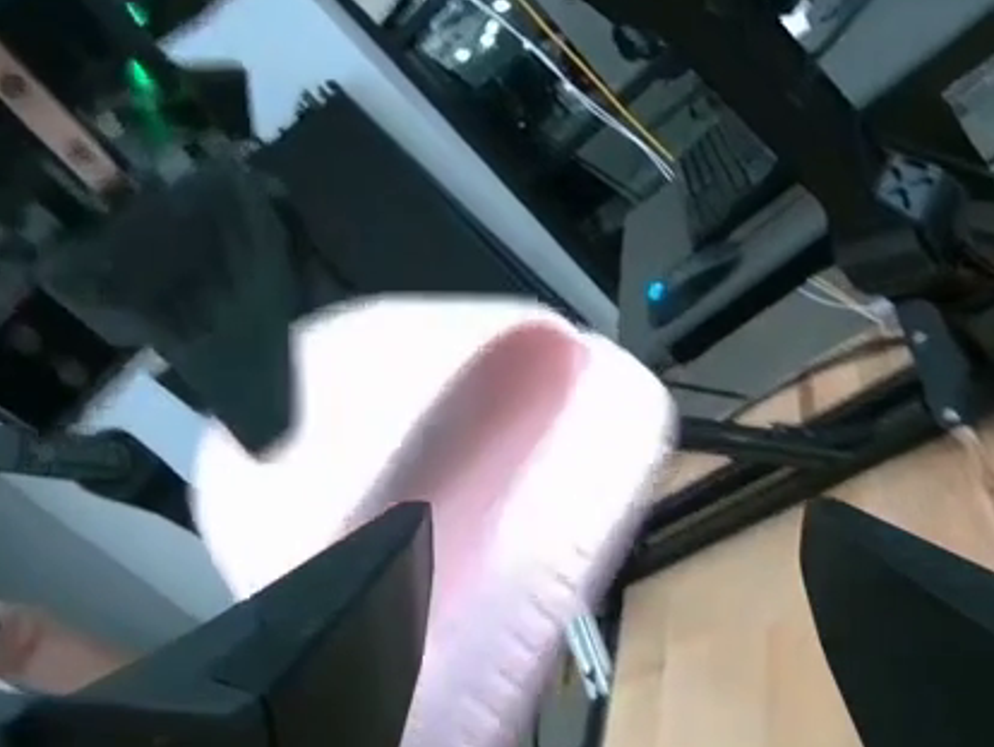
Lateral offset direction of the pink slide located at (490,469) relative to the TCP: left or right? Tell me briefly. For the pink slide located at (490,469), it's left.
How far away from the viewer does the pink slide located at (490,469) sit? Tell me briefly. Roughly 15.8 cm from the viewpoint.
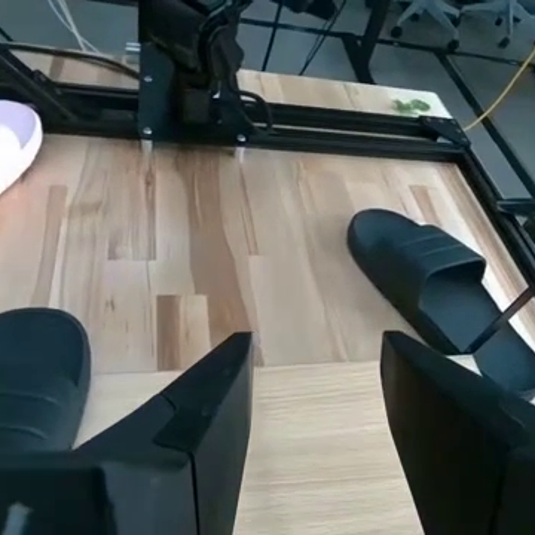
How far away from the viewer does the board located at (312,401) sit? Tell me briefly. Roughly 34.5 cm from the viewpoint.
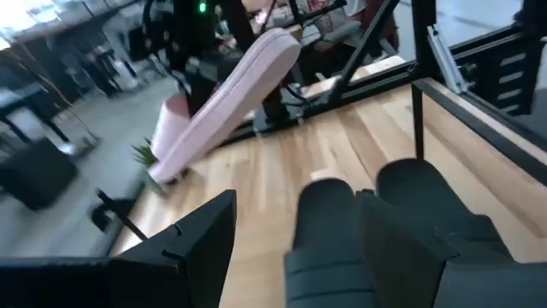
How far away from the viewer does the lifted pink slide located at (224,102) sit? Tell me briefly. Roughly 26.1 cm from the viewpoint.
